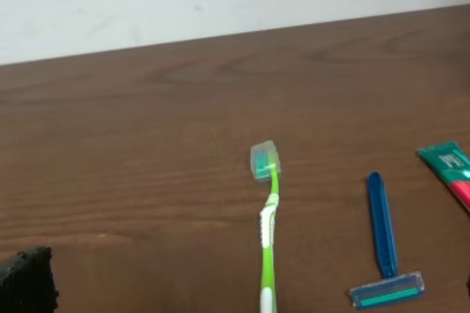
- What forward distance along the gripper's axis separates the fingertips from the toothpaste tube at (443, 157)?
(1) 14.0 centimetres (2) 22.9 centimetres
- (2) 22.9 centimetres
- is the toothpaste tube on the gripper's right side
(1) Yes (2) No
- (1) Yes
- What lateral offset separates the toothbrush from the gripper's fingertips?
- right: 0.9 centimetres
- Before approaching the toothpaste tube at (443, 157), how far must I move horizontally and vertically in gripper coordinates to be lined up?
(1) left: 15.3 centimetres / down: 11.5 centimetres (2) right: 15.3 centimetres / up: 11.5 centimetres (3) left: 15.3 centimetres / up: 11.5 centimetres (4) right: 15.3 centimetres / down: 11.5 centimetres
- (4) right: 15.3 centimetres / down: 11.5 centimetres
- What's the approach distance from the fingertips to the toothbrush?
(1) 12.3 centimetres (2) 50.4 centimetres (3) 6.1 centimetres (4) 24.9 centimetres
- (4) 24.9 centimetres
